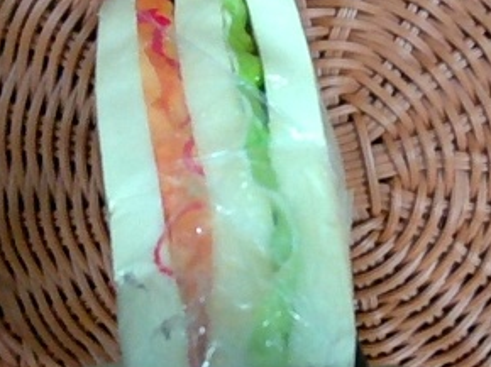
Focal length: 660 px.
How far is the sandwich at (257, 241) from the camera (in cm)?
13.4
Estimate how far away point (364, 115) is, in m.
0.190
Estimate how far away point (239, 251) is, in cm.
12.6
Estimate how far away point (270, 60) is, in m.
0.152
